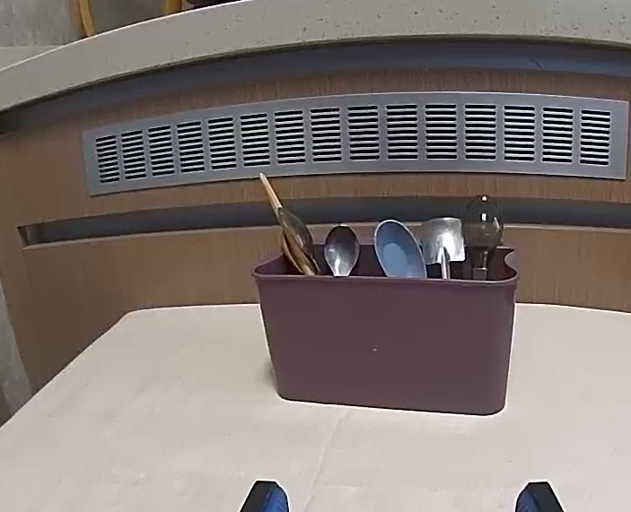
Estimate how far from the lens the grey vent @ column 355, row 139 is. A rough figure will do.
21 inches
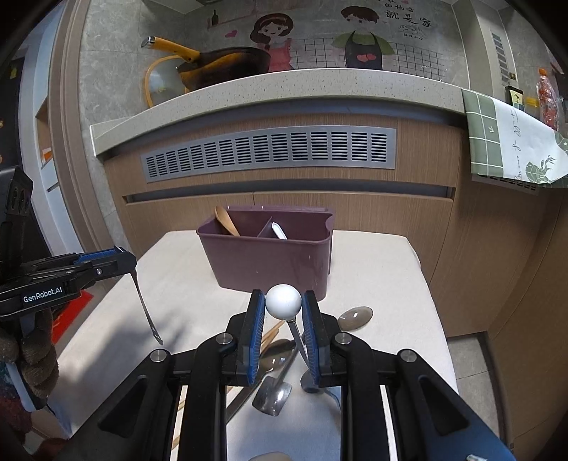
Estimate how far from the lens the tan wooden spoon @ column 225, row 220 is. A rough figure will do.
13 inches
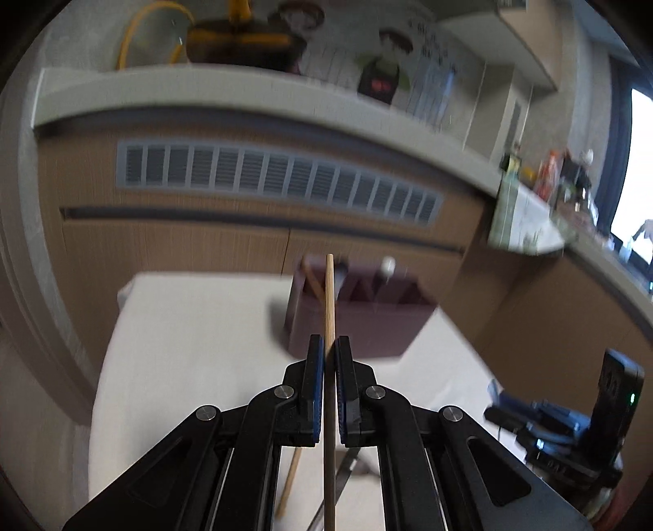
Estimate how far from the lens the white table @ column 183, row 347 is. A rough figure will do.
11 inches
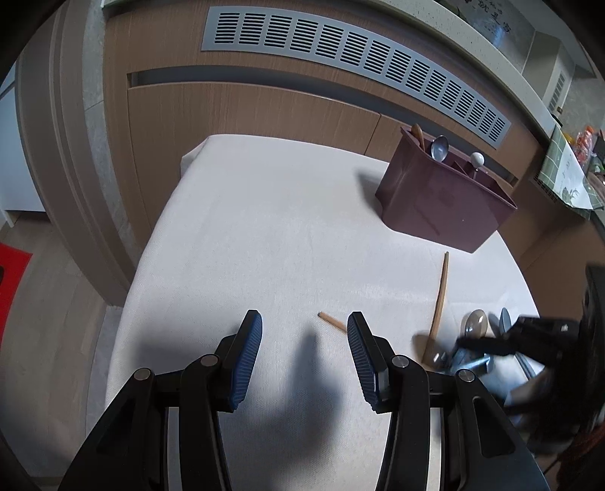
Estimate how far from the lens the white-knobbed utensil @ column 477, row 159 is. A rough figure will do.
9 inches
